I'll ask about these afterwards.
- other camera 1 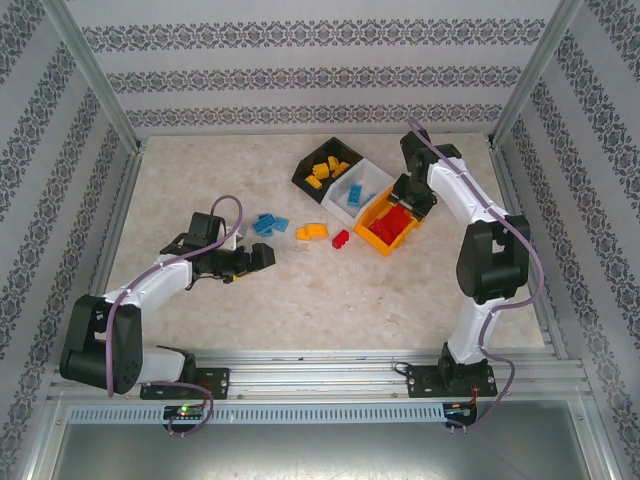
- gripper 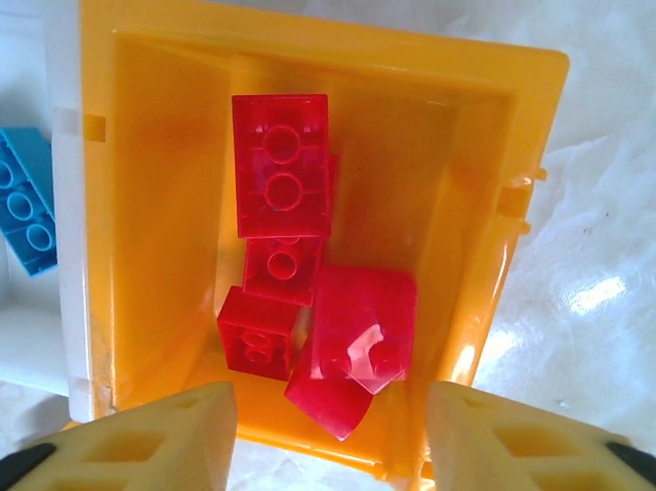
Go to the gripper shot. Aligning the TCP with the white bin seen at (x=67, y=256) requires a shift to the left.
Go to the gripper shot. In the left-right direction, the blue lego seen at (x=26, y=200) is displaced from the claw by 0.139 m to the left.
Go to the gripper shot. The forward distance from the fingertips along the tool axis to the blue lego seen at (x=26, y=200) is 0.107 m.
